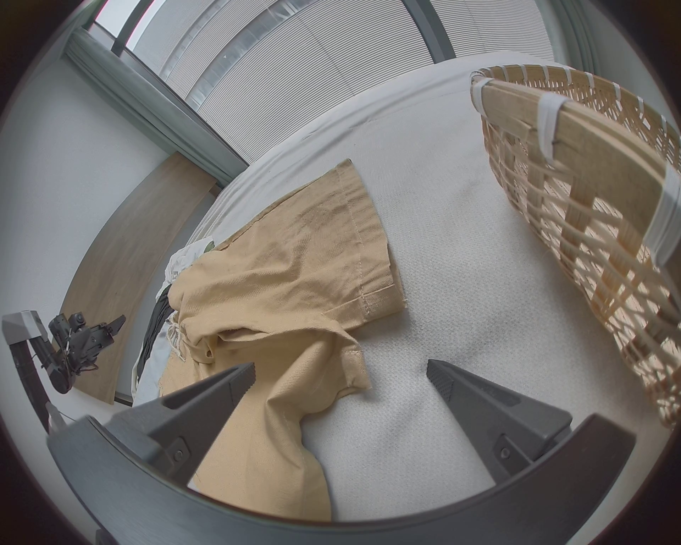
### What's the camera depth reading for the point at (479, 294), in mm?
80

### distance from camera to the point at (409, 317), in mm?
97

### Depth estimate for the point at (496, 236), please. Use mm.
86

### The point at (408, 133) is how far from the camera, in mm?
202

### Compared to the point at (318, 270), how much farther from the lens is the point at (296, 257), in mm?
40

### What depth would a depth sensor at the camera report for the point at (362, 388), in mm?
89

